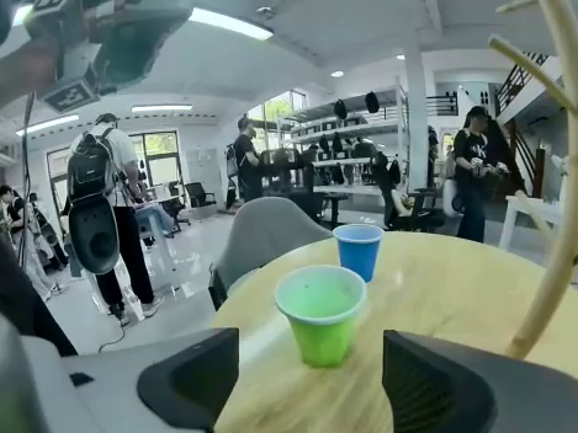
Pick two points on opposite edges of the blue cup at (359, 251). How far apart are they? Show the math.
True size ≈ 5.5 cm
Opposite edges: (338, 247), (377, 255)
Size in the image = √((377 - 338)² + (255 - 247)²) = 40 px
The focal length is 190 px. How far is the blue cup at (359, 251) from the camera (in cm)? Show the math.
Depth = focal length · true size / size in the image = 190 · 5.5 / 40 = 26.1 cm
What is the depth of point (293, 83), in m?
3.09
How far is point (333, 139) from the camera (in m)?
2.35
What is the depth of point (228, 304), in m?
0.27
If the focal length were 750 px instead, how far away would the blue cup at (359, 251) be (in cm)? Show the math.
Depth = focal length · true size / size in the image = 750 · 5.5 / 40 = 103.1 cm
